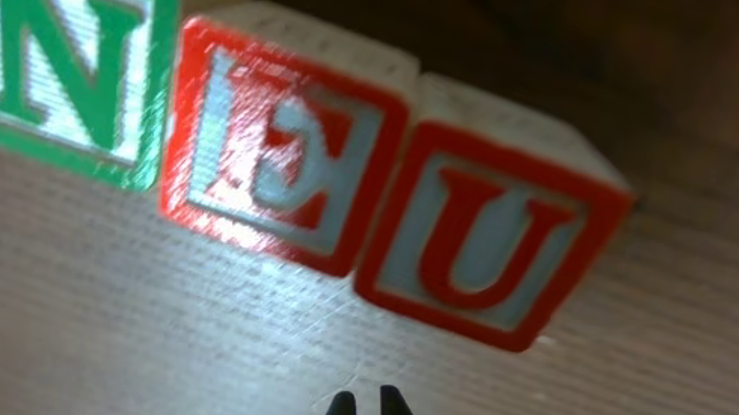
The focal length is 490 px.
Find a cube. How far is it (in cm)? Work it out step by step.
Position in the image: (510, 199)
Edges: (394, 185), (595, 255)
Span in pixels = sqrt((595 - 394)**2 + (255 - 185)**2) = 213 px
True span ~ 2.9 cm
Distance from the camera = focal length * true span / span in pixels = 490 * 2.9 / 213 = 6.7 cm
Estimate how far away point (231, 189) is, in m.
0.068
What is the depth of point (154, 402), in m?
0.137
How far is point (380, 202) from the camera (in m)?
0.066
